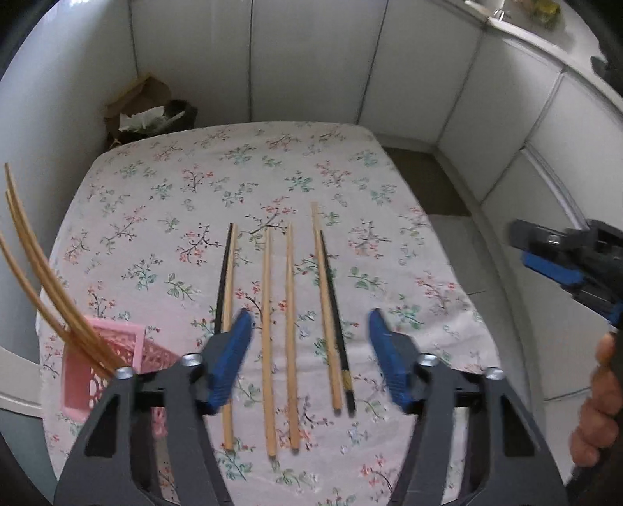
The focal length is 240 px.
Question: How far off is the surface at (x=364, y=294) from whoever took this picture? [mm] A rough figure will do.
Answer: 253 millimeters

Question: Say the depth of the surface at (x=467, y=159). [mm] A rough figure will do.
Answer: 757 millimeters

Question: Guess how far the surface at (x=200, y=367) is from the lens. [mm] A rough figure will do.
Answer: 71 millimeters

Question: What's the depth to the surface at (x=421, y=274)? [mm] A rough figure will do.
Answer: 274 millimeters

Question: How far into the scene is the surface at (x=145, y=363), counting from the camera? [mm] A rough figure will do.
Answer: 108 millimeters

